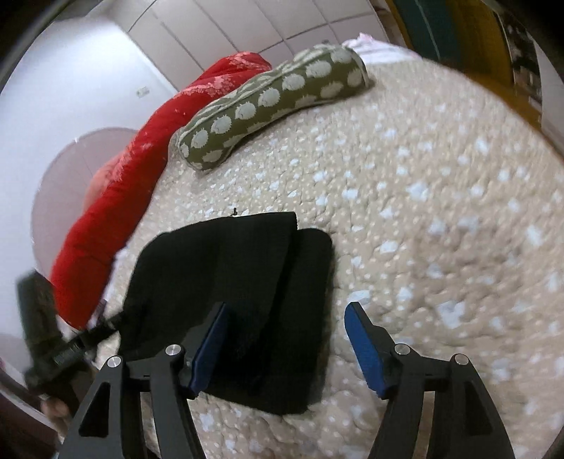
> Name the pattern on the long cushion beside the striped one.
No striped cushion; one has polka dots.
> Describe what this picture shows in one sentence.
A black bag-like item lies on a speckled pale surface in front of a gripper's dark fingers, with a dotted green cushion and something red and puffy behind it.
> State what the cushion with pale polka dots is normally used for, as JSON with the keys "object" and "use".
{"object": "polka-dot cushion", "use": "resting or supporting the head or body"}
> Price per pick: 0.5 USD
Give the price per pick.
0.5 USD
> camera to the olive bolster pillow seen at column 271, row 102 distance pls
12.2 in.
